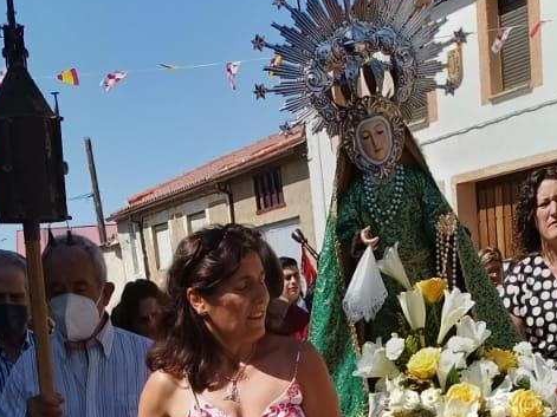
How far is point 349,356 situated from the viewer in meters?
3.00

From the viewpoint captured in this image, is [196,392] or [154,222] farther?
[154,222]

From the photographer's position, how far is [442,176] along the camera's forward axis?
13.5 meters

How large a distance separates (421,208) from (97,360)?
1.54 meters

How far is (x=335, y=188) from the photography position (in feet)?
11.0

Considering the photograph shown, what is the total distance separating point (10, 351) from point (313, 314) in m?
1.22

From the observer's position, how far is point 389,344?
2693 millimetres

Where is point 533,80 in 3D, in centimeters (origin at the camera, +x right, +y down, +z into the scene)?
(395, -197, 1163)

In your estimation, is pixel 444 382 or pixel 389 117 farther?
pixel 389 117

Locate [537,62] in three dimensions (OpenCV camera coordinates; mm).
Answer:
(3987, -2247, 11576)

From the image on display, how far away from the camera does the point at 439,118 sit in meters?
13.5

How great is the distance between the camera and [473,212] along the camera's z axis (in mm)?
13230

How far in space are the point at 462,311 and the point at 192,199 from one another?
789 inches

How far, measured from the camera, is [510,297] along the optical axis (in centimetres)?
318

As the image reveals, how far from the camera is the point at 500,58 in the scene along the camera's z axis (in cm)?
1230

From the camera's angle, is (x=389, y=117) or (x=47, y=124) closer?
(x=47, y=124)

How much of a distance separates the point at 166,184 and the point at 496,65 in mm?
15571

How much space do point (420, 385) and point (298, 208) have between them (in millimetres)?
14819

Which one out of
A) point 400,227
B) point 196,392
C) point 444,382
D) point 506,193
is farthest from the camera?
point 506,193

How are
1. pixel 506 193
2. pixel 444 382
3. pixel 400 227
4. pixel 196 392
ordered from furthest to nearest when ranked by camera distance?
pixel 506 193
pixel 400 227
pixel 444 382
pixel 196 392

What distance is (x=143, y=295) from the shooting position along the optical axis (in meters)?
3.98

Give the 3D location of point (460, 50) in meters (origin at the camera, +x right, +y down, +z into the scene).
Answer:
(3.06, -2.65, 12.65)

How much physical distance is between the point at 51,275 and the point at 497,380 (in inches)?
64.3
